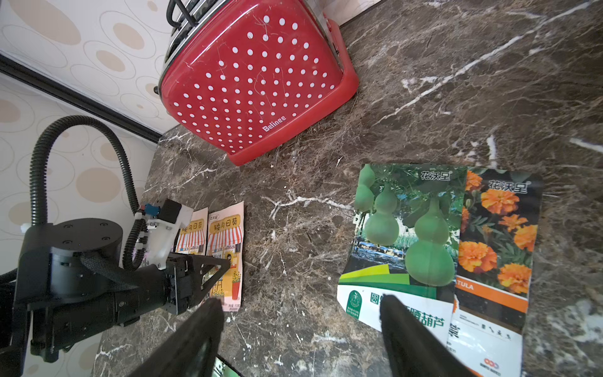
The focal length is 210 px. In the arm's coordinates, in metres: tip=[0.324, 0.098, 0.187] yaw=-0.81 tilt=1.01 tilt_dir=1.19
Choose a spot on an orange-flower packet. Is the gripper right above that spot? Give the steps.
Orange-flower packet: at (499, 235)
Where the gripper would land: (389, 296)
Offset right in the image ≈ 0.106 m
Offset up in the image ≈ 0.050 m
Image right, in the arm's axes = (cos(yaw), sin(yaw)) = (cos(-0.81), sin(-0.81)) = (0.689, -0.724)
Image up, in the arm's axes = (-sin(yaw), cos(yaw)) = (0.724, 0.689)
Move = offset right · image right + offset up · image up = 0.106 · (0.689, -0.724) + 0.050 · (0.724, 0.689) = (0.109, -0.042) m
Goal = tip + move = (0.324, 0.098) + (0.109, -0.042) = (0.433, 0.056) m
Length of the move = √(0.109² + (-0.042)²) = 0.117 m
Lined up (within 0.02 m)? 0.117 ≥ 0.02, so no
